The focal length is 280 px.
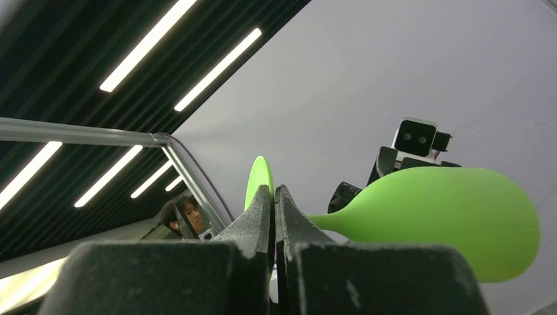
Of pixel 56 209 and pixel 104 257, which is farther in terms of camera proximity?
pixel 56 209

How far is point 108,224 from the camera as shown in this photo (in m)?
4.390

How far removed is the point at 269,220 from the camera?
99 millimetres

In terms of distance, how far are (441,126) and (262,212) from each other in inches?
29.81

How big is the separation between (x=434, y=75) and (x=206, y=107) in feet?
2.169

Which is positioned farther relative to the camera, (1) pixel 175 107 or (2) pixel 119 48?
(1) pixel 175 107

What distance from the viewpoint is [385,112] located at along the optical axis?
75.8cm

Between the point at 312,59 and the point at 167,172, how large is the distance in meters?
3.827

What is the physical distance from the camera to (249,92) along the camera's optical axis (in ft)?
2.853

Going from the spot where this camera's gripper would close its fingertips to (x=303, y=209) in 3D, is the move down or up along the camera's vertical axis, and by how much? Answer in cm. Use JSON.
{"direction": "down", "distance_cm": 13.2}

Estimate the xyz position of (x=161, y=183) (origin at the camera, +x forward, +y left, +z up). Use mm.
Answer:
(4401, 1800, -388)

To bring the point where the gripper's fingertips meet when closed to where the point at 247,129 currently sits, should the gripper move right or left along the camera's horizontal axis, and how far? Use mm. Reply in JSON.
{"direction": "left", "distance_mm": 88}

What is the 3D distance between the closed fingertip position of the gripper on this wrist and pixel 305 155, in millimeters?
678

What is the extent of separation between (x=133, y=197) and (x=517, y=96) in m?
4.496

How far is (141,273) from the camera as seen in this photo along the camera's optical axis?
3.2 cm

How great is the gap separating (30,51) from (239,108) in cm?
155.6

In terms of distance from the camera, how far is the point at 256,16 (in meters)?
2.560

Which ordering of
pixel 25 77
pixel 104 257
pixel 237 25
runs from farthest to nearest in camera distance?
1. pixel 237 25
2. pixel 25 77
3. pixel 104 257

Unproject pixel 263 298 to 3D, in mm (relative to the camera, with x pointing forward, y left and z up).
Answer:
(61, 3, -30)

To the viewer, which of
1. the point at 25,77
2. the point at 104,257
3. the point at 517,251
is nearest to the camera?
the point at 104,257

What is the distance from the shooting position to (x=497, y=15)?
0.681 meters

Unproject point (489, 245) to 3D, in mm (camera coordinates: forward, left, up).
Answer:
(141, -106, -44)

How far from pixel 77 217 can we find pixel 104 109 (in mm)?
2096

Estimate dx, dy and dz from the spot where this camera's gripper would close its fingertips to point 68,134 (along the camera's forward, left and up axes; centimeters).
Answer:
(46.2, 45.2, 6.8)

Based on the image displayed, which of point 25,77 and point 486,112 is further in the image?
point 25,77

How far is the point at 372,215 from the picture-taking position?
161 mm

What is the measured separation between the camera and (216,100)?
903 millimetres
